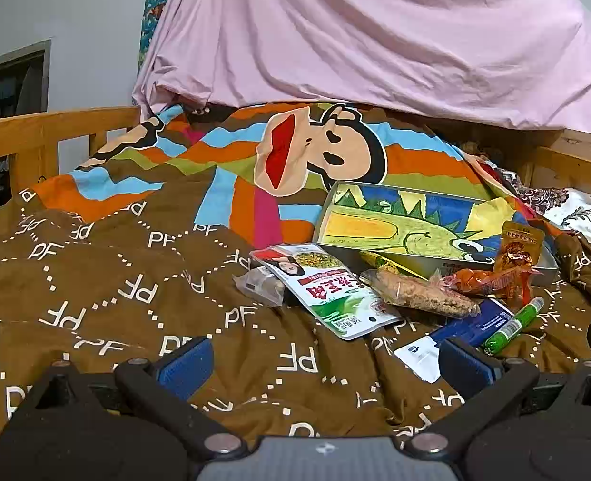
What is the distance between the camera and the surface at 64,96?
Roughly 114.5 centimetres.
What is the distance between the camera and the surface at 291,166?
Roughly 67.8 centimetres.
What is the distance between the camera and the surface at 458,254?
Roughly 49.3 centimetres.
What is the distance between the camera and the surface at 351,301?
Roughly 32.9 centimetres.
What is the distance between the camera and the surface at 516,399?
Roughly 6.7 centimetres.
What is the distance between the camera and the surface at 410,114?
Roughly 85.9 centimetres.
